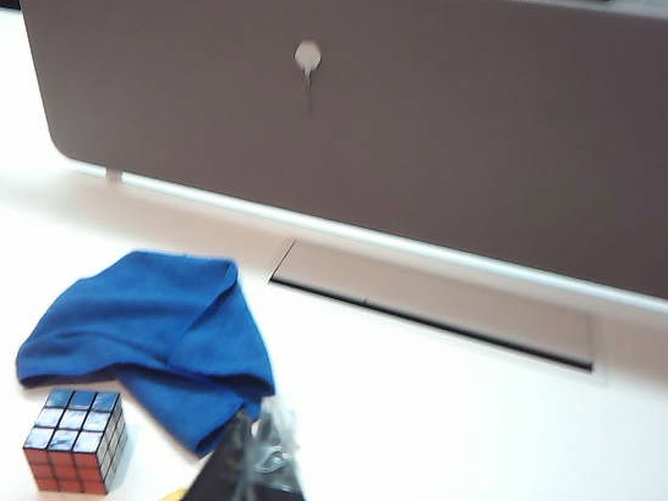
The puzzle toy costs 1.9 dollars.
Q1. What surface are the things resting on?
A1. They are resting on a white tabletop.

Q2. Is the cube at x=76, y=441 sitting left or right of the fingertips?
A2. left

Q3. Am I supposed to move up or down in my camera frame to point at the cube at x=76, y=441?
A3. down

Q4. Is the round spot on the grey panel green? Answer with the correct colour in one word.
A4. White

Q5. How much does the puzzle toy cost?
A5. It costs 1.9 dollars.

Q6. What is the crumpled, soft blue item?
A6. A blue cloth

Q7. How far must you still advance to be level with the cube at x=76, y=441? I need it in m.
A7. 0.206 m

